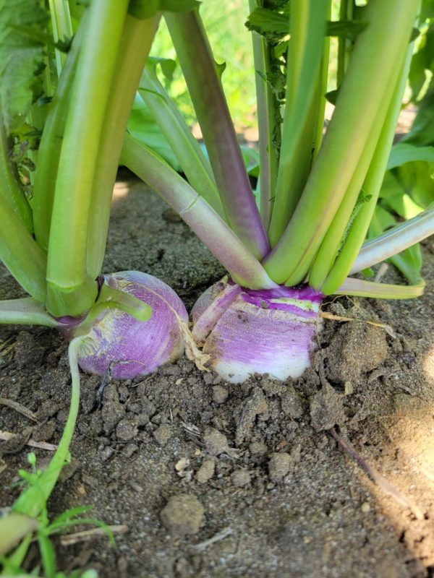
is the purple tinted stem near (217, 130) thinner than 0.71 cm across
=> no
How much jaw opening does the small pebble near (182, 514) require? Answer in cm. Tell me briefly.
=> The small pebble near (182, 514): about 2.2 cm.
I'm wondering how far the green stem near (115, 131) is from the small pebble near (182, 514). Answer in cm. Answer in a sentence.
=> I get 20.2 cm.
